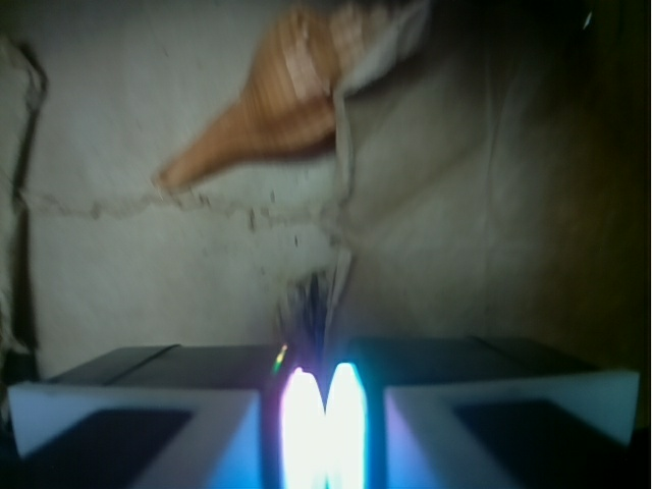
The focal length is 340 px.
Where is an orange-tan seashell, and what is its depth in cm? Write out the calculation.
Position in the image: (281, 116)
Endpoints: (247, 81), (325, 141)
Size in pixels = sqrt((325 - 247)**2 + (141 - 81)**2) = 98 px
Physical size ~ 2.6 cm
Distance from the camera = focal length * physical size / size in pixels = 340 * 2.6 / 98 = 9.0 cm
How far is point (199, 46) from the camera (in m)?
0.10
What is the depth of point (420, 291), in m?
0.11
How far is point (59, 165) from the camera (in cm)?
10.6
